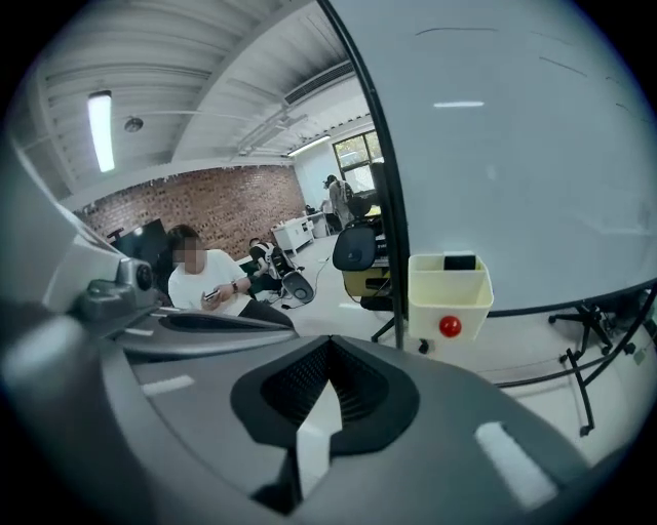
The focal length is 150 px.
> How far into the scene is the spot at pixel (205, 223), counting from the camera, in feet? A rough figure will do. Number only.
9
> Say the depth of the spot at pixel (208, 196). Answer in feet. A rough figure will do. Number only.
9
> What's the distance to the spot at pixel (237, 153) from the camera position, in feet? A rough figure will do. Number only.
10
> Give the depth of the spot at pixel (197, 173) relative to the camera. Answer in feet. A rough figure will do. Number only.
8
> Checking: how far is the spot at pixel (417, 319) from the spot at pixel (237, 153), in feet? A rough figure will do. Number only.
15
> Can you estimate how far the spot at pixel (208, 196) is from the spot at pixel (205, 223), in feet? A rough figure will do. Number only.
2
> Can you tell if the spot at pixel (417, 319) is more than 0.4 feet away from the camera?
yes
